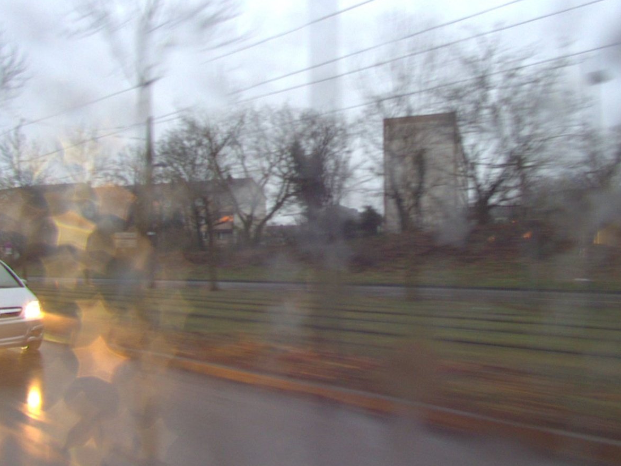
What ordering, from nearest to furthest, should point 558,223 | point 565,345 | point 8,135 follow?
point 565,345, point 558,223, point 8,135

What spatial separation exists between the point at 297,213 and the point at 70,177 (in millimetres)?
16038

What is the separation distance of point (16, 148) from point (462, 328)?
114 ft

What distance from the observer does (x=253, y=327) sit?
10.7 meters

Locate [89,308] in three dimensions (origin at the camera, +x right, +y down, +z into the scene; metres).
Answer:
(-6.47, 2.16, 15.54)

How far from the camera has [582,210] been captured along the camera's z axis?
2742 cm

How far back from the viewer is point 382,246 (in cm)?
3244

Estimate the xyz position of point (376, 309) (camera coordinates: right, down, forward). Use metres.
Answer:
(1.77, 1.98, 14.07)

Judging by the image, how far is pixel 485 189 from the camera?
34.0 m

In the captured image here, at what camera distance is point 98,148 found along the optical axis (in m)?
30.1

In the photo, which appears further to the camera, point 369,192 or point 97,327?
point 369,192

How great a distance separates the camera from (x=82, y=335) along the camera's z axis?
30.9 ft

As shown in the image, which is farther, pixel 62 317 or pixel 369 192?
pixel 369 192

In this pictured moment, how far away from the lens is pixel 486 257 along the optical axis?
26.7 metres

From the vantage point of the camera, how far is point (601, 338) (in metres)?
8.39

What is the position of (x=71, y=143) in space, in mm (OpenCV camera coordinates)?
(-12966, -4699, 29153)

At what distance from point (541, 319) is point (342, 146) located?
26589 mm

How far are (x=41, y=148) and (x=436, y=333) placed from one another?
115 ft

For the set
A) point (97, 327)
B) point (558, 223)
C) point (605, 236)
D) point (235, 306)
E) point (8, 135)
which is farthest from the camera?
point (8, 135)

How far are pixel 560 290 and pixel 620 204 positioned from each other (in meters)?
8.36

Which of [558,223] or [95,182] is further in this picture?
[95,182]

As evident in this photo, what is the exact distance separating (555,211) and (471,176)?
6836 millimetres

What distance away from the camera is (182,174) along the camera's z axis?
45.6m
